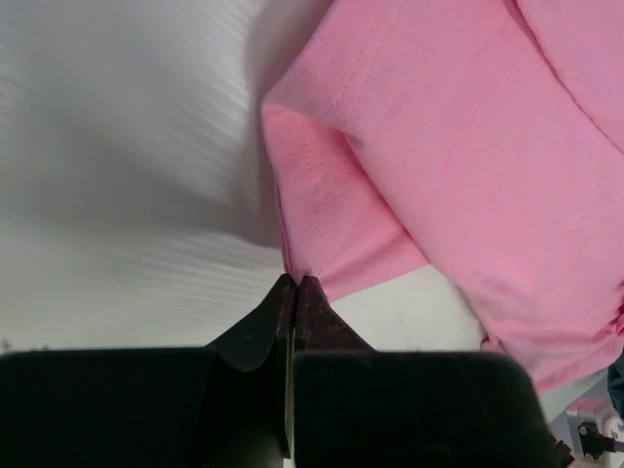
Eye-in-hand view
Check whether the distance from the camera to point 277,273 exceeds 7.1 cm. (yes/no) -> Yes.
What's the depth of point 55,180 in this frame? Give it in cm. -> 11 cm.
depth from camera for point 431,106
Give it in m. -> 0.16 m.
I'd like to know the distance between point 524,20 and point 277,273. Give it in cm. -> 15 cm.
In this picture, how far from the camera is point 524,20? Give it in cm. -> 15 cm.
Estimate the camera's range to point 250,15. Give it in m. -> 0.11 m.
